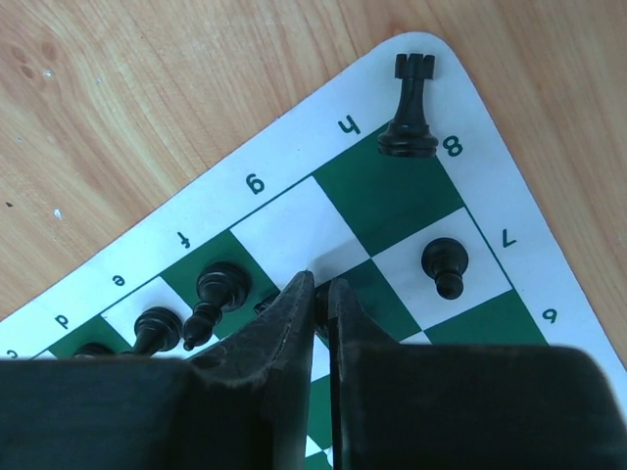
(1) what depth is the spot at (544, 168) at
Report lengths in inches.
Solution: About 5.1 inches
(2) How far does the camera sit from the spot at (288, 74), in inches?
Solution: About 5.1 inches
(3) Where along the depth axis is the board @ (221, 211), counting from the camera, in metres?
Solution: About 0.151 metres
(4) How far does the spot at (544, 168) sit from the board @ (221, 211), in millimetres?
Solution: About 108 millimetres
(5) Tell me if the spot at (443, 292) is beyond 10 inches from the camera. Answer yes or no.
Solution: No
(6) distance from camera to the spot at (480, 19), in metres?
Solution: About 0.114 metres
